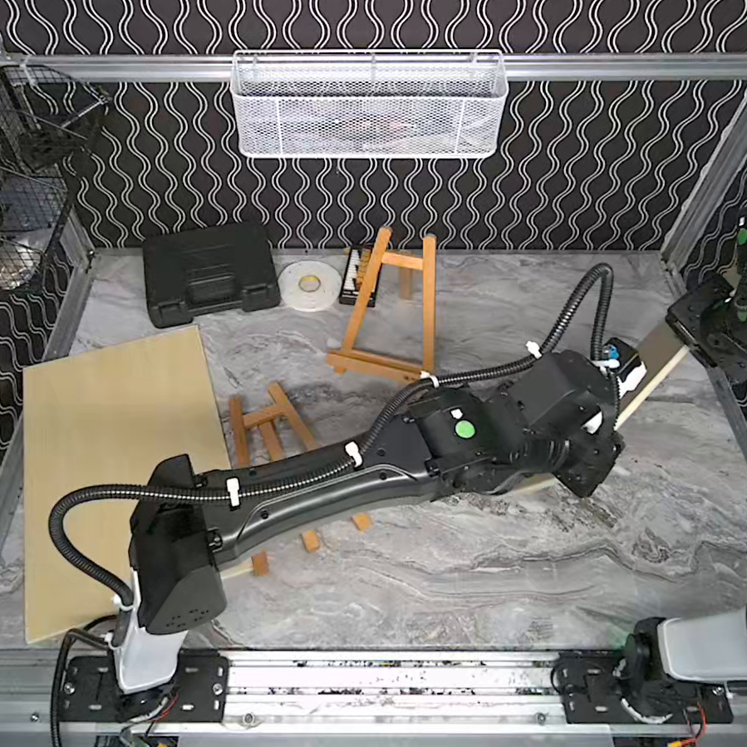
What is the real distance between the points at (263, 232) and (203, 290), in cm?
17.8
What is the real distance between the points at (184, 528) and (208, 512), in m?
0.066
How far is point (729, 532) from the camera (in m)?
0.888
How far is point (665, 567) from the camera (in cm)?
85.8
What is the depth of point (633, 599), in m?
0.830
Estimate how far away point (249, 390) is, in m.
1.036
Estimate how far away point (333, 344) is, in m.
1.084
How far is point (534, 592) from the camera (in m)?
0.835
